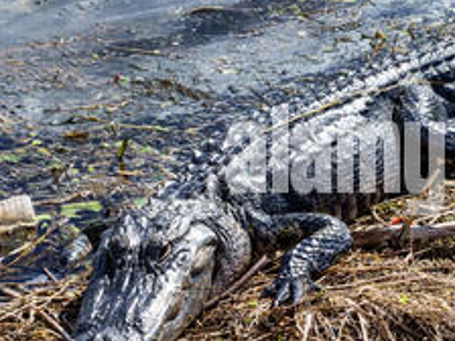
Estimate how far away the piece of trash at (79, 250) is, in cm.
427.7
